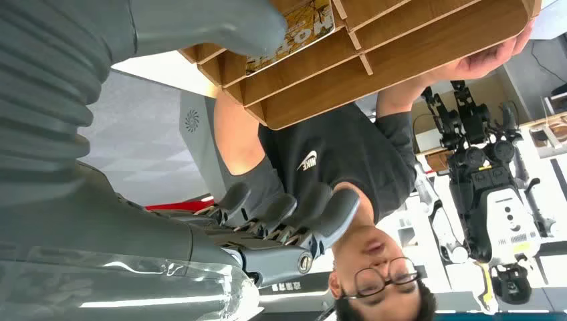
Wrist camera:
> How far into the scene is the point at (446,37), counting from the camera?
around 19.0 cm
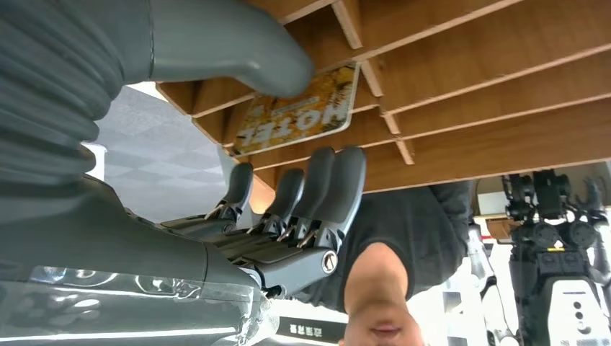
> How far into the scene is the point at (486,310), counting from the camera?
around 144.5 cm
